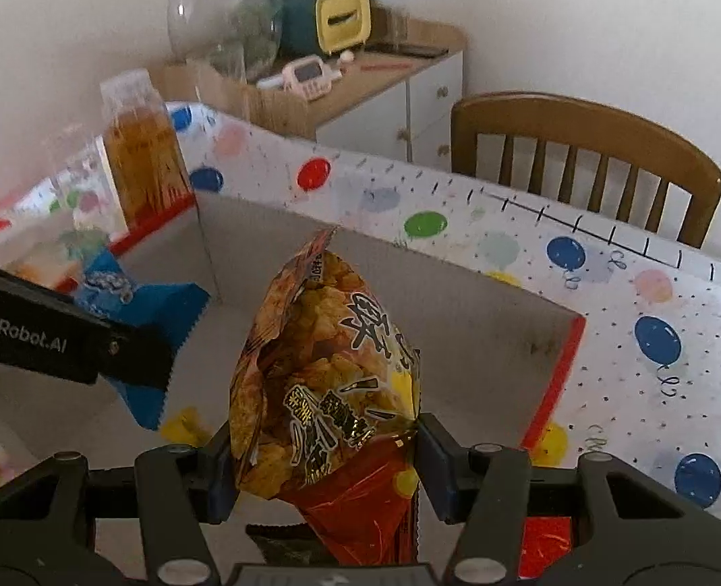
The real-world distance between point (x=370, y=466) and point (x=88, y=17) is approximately 0.800 m.
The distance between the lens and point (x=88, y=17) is 0.612 m.
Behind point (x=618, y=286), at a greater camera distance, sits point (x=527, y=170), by 0.397 m.
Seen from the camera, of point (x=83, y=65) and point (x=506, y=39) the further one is point (x=506, y=39).
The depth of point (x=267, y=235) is 0.330 m.
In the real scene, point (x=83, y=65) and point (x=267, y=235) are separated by 0.573 m, point to point.
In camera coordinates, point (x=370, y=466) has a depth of 0.116 m.
